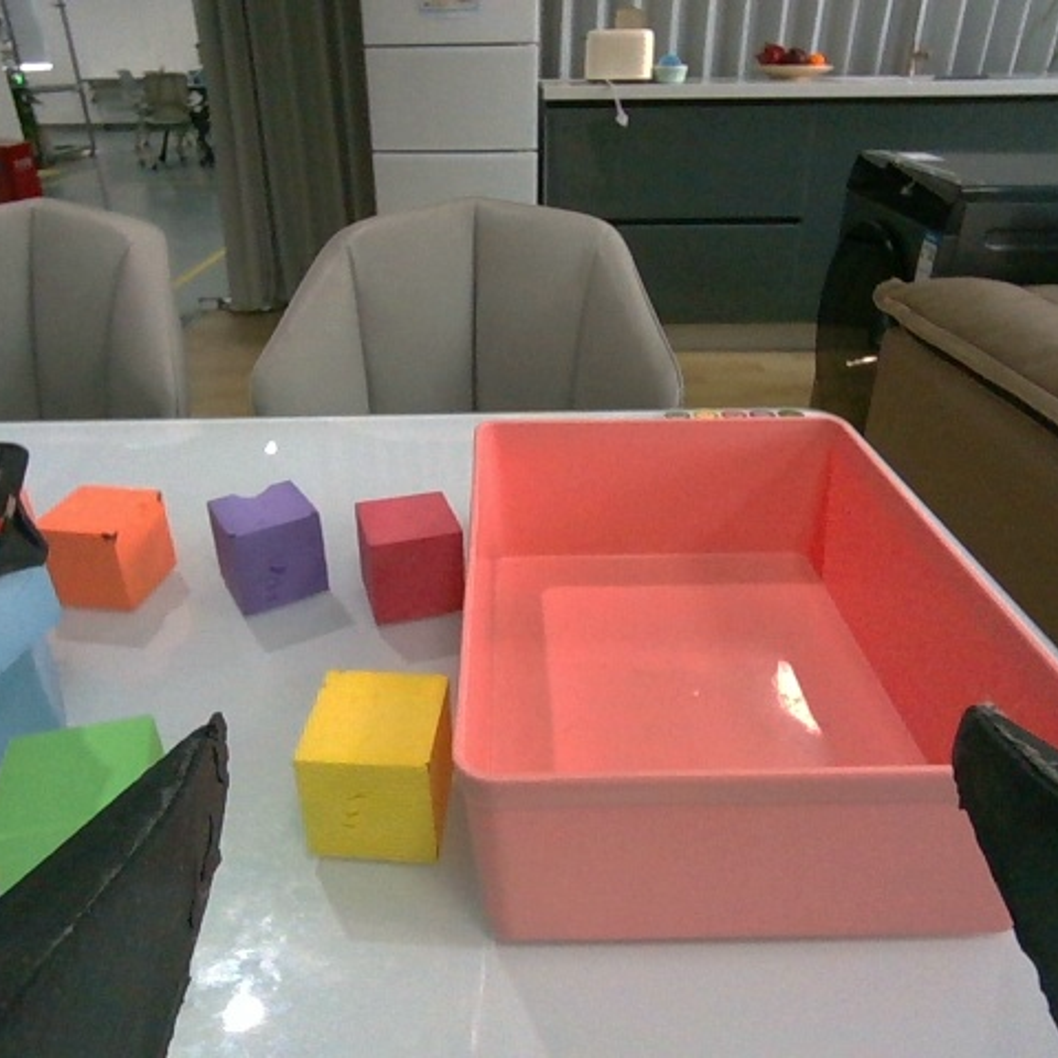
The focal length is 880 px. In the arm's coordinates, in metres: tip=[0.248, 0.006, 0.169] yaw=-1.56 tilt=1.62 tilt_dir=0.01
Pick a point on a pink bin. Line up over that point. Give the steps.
Pink bin: at (748, 836)
Spot straight below the gripper: below the picture
Offset right in the picture ≈ 0.084 m
Offset up in the picture ≈ 0.156 m
Picture right, in the arm's axes = (cos(yaw), sin(yaw)) = (cos(-1.56), sin(-1.56)) = (0.011, -1.000)
Picture up, in the arm's axes = (-sin(yaw), cos(yaw)) = (1.000, 0.011)
Move = offset right × picture right + offset up × picture up = 0.084 × (0.011, -1.000) + 0.156 × (1.000, 0.011) = (0.157, -0.082) m
Goal = tip + move = (0.248, 0.006) + (0.157, -0.082) = (0.405, -0.076) m
Distance to move = √(0.157² + (-0.082)²) = 0.177 m
Already lined up (within 0.02 m)? 0.177 ≥ 0.02, so no
